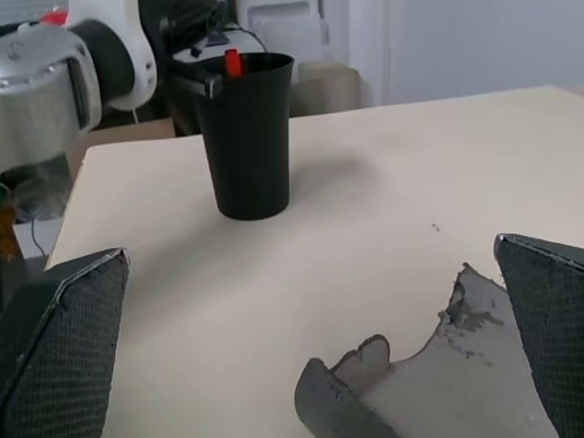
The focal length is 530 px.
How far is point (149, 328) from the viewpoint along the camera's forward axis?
0.304m

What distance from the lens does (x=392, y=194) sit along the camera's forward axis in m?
0.440

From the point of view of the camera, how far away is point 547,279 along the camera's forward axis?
8.6 centimetres

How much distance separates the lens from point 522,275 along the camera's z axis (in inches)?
3.70

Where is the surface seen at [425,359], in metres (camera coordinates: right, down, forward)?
(0.066, 0.070, 0.263)

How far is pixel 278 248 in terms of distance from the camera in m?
0.376

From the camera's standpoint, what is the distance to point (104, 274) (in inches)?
3.37

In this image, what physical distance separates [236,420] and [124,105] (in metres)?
0.191

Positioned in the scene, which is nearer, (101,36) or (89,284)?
(89,284)

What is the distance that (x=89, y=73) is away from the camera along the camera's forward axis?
270 millimetres

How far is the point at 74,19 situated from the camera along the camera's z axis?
28.7 cm

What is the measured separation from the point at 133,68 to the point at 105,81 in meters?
0.018

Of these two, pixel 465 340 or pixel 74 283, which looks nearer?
pixel 74 283

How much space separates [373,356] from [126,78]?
0.201 metres

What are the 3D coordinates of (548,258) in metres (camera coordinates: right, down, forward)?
(0.041, 0.006, 0.086)

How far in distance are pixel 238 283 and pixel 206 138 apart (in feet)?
0.368

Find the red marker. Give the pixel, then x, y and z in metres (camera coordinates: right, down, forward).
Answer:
[231,61], at (-0.041, -0.106, 0.353)

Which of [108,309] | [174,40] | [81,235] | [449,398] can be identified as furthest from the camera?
[81,235]
